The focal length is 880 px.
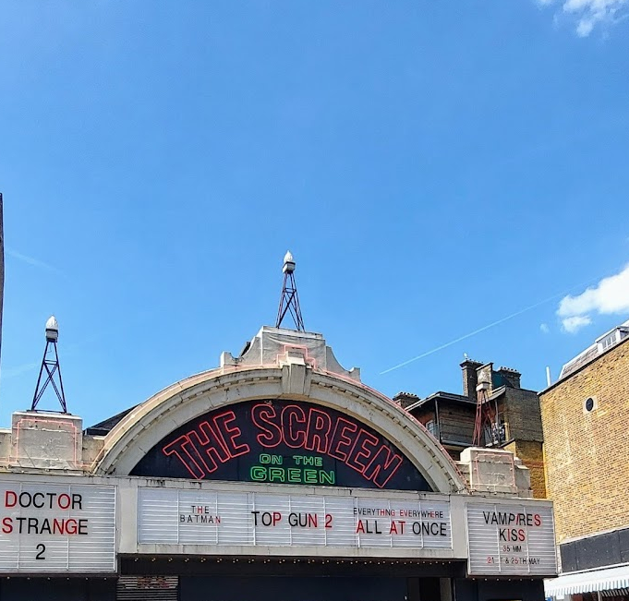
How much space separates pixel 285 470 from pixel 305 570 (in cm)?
234

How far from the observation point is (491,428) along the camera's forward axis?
126 feet

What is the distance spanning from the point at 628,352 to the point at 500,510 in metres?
9.18

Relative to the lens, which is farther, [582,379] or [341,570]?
[582,379]

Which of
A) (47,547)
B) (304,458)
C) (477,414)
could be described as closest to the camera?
(47,547)

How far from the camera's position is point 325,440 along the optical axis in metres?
21.0

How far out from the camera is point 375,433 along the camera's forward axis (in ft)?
71.3

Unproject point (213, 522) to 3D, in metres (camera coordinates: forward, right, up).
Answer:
(18.92, -2.18, -4.80)

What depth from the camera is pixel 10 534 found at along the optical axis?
17.3 metres

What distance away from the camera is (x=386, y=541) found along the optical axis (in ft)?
66.9

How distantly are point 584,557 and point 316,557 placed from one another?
558 inches

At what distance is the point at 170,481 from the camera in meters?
18.8

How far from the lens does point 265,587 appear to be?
19.8 meters

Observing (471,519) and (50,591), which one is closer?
(50,591)

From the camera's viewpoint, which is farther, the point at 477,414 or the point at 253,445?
the point at 477,414

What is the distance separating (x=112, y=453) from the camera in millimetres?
18641

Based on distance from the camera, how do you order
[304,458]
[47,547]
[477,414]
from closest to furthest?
[47,547] → [304,458] → [477,414]

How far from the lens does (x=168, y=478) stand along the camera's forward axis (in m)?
18.9

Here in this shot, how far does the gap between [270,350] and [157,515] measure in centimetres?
479

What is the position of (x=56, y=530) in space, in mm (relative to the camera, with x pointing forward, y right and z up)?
(17676, -5190, -4640)

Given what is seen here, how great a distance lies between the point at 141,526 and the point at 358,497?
5118 mm

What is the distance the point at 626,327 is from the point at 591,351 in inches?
92.0

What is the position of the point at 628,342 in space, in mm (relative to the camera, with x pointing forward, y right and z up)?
(28424, 10223, -1390)
